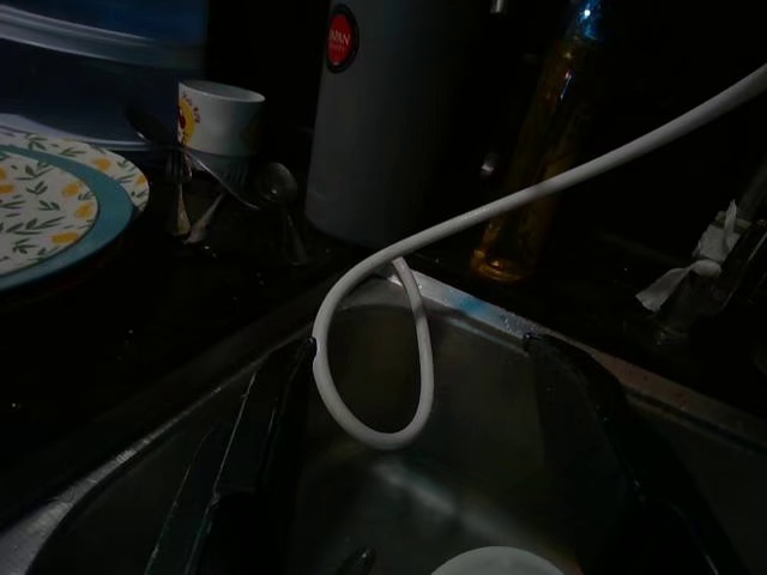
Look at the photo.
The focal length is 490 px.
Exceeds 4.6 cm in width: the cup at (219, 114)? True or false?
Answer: True
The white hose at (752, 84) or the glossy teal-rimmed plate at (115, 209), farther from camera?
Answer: I think the glossy teal-rimmed plate.
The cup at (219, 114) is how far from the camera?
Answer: 46.6 cm, roughly.
